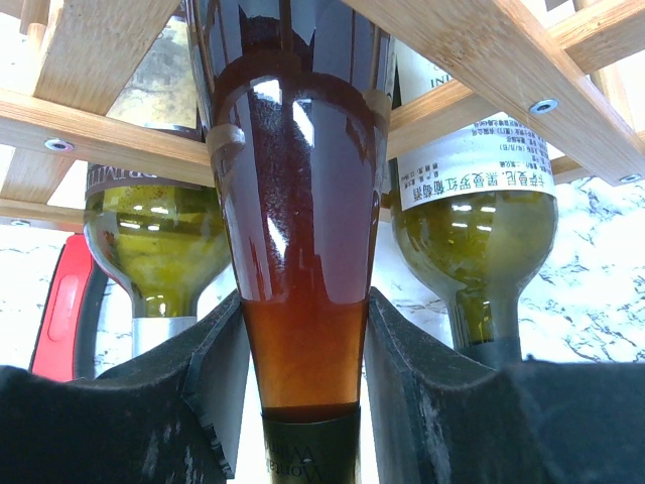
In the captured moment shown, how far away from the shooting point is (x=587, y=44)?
107 millimetres

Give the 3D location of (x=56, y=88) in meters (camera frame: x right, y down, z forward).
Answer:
(-0.076, -0.044, 0.110)

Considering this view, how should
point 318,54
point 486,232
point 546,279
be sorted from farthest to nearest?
point 546,279, point 486,232, point 318,54

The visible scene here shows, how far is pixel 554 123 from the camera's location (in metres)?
0.131

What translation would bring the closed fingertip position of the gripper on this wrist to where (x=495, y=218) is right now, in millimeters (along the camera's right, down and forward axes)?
(76, -31, 15)

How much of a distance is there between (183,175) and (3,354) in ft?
0.752

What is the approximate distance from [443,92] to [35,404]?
0.137m

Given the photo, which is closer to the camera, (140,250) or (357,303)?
(357,303)

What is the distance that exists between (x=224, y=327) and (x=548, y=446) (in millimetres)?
87

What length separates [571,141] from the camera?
5.72 inches

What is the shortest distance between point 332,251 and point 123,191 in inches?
4.18

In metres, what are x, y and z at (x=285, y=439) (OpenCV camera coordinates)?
(-0.010, 0.050, 0.101)

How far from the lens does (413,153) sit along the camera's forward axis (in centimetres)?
17.4

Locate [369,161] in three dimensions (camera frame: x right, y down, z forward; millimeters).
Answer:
(13, -25, 117)

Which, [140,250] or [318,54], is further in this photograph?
[140,250]

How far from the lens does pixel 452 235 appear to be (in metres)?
0.171

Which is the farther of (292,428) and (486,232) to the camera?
(486,232)

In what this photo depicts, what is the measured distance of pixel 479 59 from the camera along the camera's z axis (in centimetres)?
9.8

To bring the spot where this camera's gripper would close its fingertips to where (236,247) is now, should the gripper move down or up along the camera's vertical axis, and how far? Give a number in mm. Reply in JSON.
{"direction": "up", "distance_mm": 19}

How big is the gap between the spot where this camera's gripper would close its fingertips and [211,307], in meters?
0.141

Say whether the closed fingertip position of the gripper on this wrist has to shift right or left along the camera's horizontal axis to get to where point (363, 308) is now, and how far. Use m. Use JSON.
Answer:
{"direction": "right", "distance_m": 0.018}

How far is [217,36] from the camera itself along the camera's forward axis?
4.23 inches

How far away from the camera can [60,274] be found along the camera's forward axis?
0.861 feet

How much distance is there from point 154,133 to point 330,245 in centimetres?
7.5

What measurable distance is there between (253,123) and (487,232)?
0.358 feet

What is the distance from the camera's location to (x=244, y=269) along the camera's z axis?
12.0cm

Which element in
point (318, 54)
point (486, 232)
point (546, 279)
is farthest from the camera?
point (546, 279)
